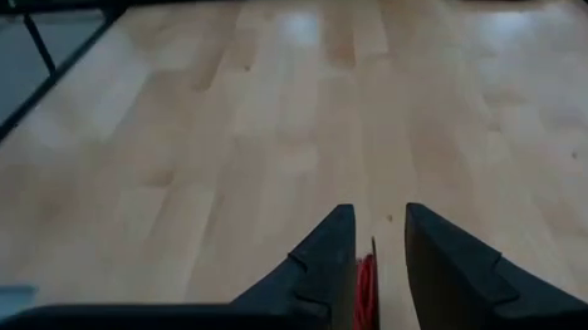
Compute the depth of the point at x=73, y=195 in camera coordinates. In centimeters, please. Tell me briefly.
Looks like 38.3 centimetres.
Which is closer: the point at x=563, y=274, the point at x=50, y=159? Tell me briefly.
I'd say the point at x=563, y=274.
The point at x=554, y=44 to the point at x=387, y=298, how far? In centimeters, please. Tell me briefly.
40.8 centimetres
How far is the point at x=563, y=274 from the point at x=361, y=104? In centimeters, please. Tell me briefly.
My estimate is 24.5 centimetres.
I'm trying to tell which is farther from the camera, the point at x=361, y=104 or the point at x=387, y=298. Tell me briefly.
The point at x=361, y=104 is the farther one.
